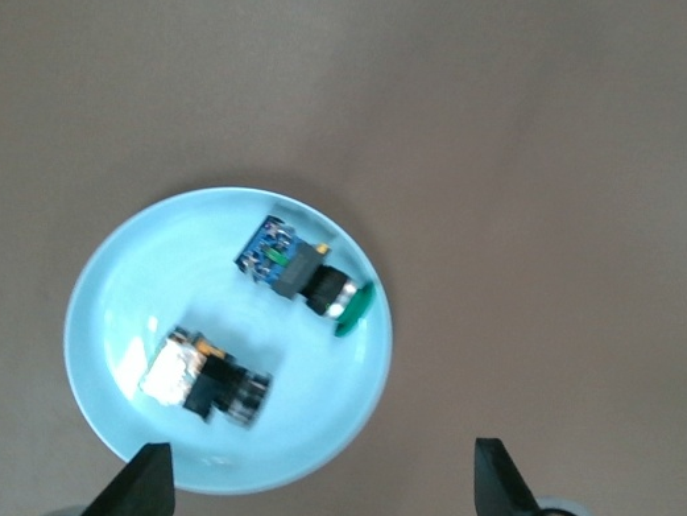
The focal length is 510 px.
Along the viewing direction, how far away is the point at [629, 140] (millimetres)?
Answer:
337 millimetres
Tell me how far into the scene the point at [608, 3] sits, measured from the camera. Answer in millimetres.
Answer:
321 millimetres
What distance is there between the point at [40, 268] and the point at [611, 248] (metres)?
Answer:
0.363 metres
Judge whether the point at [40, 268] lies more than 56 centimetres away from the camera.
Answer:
no
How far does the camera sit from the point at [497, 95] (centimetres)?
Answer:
32.0 centimetres
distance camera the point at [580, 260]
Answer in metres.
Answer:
0.344 metres
